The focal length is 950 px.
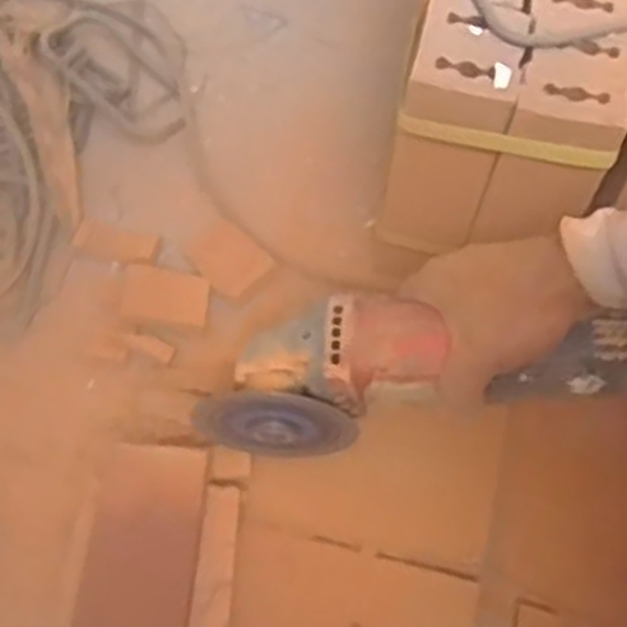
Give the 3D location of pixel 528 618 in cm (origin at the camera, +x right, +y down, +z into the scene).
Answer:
(13.5, 19.0, 61.6)

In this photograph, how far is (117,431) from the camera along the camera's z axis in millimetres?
677

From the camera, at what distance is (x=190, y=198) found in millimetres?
743

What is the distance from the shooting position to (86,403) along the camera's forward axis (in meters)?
0.686

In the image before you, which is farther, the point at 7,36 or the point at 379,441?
the point at 7,36

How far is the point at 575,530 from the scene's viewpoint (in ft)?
2.125

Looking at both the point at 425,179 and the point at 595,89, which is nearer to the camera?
the point at 595,89

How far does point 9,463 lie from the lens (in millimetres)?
668

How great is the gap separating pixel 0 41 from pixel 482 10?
1.260 ft

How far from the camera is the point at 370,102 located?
0.827 metres

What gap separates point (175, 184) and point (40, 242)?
0.113m

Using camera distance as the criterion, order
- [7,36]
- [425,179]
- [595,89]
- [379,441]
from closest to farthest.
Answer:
[595,89], [425,179], [379,441], [7,36]

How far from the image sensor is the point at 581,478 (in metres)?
0.656

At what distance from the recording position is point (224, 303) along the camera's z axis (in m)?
0.709

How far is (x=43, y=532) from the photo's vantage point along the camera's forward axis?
0.649 metres

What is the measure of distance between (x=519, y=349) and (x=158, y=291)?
0.935 ft

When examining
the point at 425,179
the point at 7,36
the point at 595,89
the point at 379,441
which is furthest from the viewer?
the point at 7,36

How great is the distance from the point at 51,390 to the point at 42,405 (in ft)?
0.040

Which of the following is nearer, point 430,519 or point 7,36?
point 430,519

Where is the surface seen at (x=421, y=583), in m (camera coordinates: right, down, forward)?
(0.069, 0.172, 0.632)

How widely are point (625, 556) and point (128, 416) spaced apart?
0.349 m

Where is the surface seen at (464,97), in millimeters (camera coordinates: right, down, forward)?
(86, -124, 534)

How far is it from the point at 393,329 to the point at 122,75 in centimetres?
38.8
